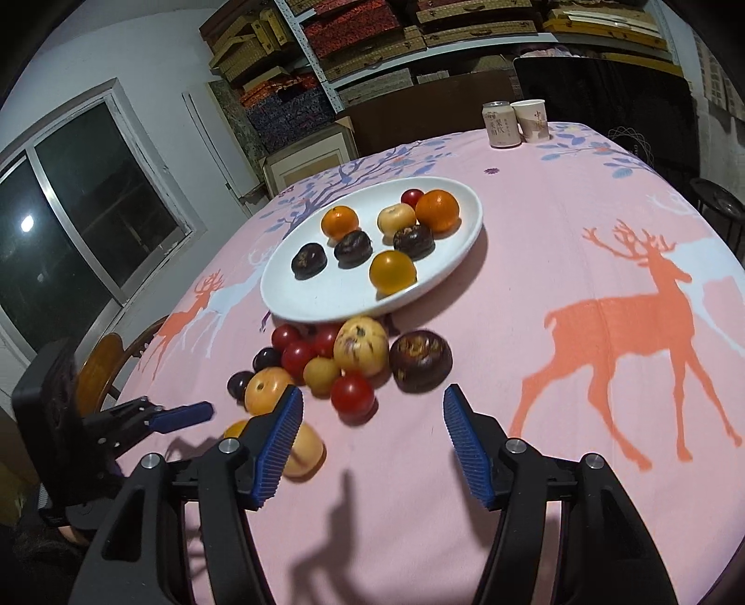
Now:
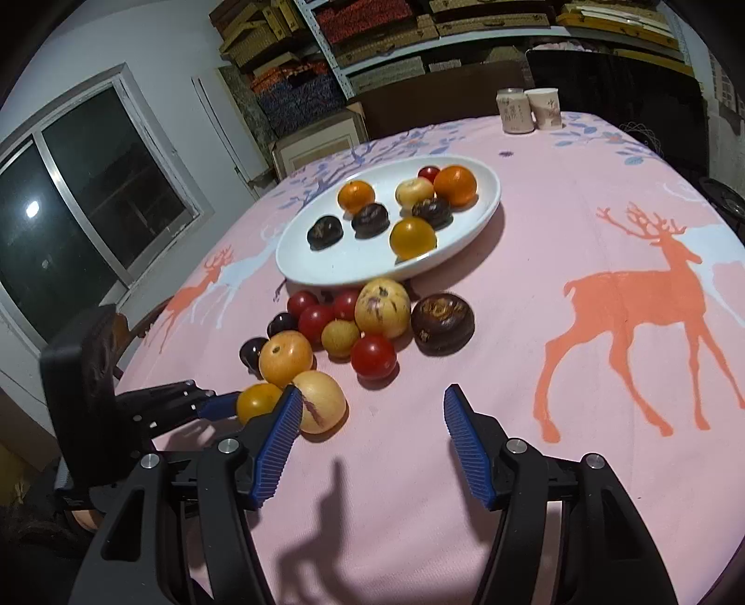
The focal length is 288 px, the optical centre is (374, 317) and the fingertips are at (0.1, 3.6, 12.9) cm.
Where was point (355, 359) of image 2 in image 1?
[334, 398]
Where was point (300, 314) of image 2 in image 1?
[283, 349]
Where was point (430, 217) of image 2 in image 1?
[411, 246]
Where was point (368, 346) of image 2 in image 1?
[346, 387]
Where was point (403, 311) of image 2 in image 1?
[380, 350]
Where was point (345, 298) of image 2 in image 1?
[326, 334]
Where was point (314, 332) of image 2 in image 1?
[297, 368]
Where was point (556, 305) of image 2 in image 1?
[535, 338]
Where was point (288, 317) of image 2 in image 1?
[272, 352]
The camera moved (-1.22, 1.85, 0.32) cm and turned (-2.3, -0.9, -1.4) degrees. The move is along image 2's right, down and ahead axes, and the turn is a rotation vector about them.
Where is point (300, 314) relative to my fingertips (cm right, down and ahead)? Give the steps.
Same point in image 1: (283, 349)
Lens distortion: too large to triangulate
Depth by eye ~ 24.0 cm
Right of the camera ~ -6.4 cm
Down from the camera ~ -0.3 cm
From the fingertips = (right, down, depth) - fingertips = (-6.4, -0.3, 24.0) - (0.1, 3.6, 12.9) = (-6.5, -3.9, 11.1) cm
Would the fingertips close on that exact spot? no
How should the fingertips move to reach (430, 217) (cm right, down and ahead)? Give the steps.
Same point in image 1: (411, 246)
Lens distortion: too large to triangulate
Depth by eye ~ 25.7 cm
Right of the camera ~ 5.3 cm
Down from the camera ~ -9.5 cm
From the fingertips = (right, down, depth) - fingertips = (5.3, -9.5, 25.7) - (0.1, 3.6, 12.9) = (5.2, -13.1, 12.8) cm
Would the fingertips close on that exact spot? no
